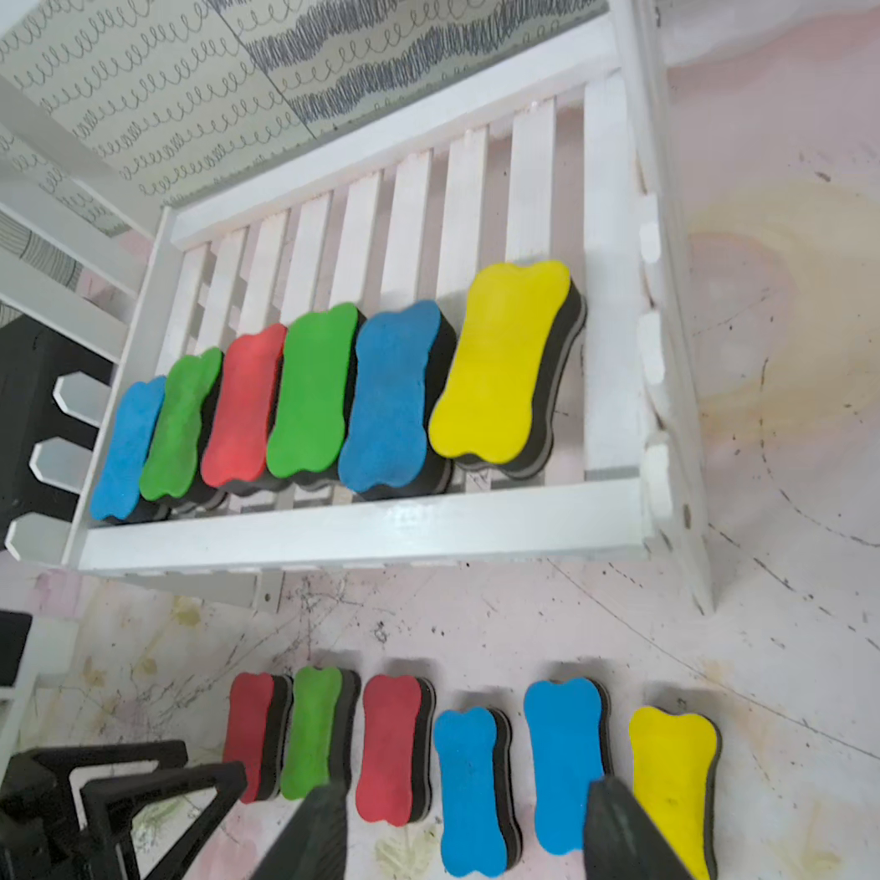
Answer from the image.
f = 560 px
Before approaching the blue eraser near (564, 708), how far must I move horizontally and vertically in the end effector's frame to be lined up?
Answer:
right: 5.0 centimetres; down: 12.4 centimetres
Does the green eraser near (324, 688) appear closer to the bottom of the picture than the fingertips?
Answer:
no
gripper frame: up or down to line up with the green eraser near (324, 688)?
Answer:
down
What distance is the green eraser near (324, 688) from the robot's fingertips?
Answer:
approximately 26.6 centimetres
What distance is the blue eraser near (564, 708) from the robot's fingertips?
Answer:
approximately 19.3 centimetres
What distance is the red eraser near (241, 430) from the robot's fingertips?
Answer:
approximately 18.8 centimetres
